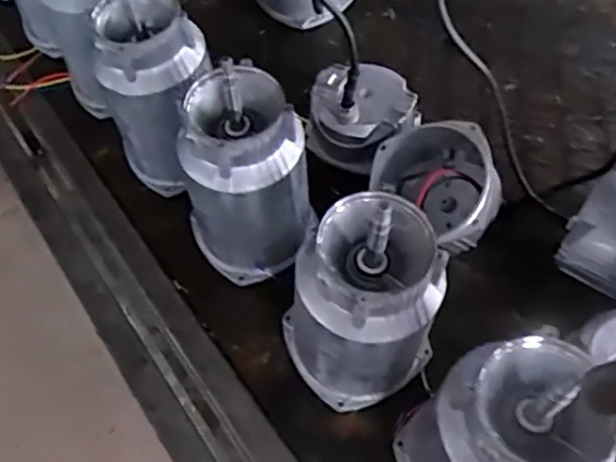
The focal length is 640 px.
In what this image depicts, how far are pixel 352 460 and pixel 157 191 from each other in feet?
1.258

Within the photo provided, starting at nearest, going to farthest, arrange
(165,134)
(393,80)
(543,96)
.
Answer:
(165,134) → (393,80) → (543,96)

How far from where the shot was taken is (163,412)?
61.7 centimetres

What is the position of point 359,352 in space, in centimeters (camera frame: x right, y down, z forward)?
(4.0, 9.7, 50.7)

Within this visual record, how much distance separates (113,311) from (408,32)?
572 mm

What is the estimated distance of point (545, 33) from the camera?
2.986ft

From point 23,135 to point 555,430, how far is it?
0.765m

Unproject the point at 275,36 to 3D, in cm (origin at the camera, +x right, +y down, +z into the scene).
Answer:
(-4.8, -28.5, 92.8)

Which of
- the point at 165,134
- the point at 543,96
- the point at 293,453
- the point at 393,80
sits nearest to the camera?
the point at 293,453

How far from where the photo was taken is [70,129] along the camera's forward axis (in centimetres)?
87.2

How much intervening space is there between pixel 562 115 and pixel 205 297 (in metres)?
0.507

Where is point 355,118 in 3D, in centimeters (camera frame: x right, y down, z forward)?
(5.4, -12.8, 73.0)

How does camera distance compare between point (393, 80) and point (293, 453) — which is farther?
point (393, 80)

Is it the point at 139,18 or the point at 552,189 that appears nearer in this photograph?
the point at 139,18

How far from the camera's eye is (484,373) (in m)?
0.424

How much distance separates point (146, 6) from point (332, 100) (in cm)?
23.3

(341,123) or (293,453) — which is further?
(341,123)

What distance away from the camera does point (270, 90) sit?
56.5 centimetres

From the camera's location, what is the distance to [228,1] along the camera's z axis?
1.004 m

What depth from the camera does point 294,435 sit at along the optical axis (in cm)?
61.8

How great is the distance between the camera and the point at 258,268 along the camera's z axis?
68.4 centimetres

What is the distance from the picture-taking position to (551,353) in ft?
1.445

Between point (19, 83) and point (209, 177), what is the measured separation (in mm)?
484
